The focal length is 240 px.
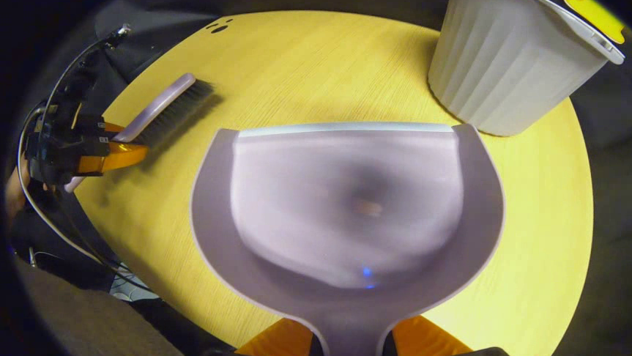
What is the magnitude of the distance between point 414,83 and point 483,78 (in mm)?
151

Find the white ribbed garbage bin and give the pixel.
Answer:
(513,56)

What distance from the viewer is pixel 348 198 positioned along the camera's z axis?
16.8 centimetres

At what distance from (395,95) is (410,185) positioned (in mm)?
233

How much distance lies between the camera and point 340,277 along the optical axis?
0.482 feet

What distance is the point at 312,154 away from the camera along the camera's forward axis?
17.9cm

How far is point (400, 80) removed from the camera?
0.344 meters

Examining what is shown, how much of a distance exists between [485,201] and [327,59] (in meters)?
0.386

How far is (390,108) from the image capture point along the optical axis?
0.318 meters

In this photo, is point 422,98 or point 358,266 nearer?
point 358,266

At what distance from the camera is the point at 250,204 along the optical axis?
0.177 metres

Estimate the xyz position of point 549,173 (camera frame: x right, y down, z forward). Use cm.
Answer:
(36.5, -2.2, 23.3)

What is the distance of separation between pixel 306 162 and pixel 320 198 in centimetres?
3.3

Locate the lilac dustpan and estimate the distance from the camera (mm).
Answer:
[348,202], 167 mm

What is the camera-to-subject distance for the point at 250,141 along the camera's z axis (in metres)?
0.188

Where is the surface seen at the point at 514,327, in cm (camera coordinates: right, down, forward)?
(24.6, 21.2, 15.5)

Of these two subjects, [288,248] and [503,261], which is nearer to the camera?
[288,248]

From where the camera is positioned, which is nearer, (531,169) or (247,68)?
(531,169)

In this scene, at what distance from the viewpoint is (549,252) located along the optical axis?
185mm
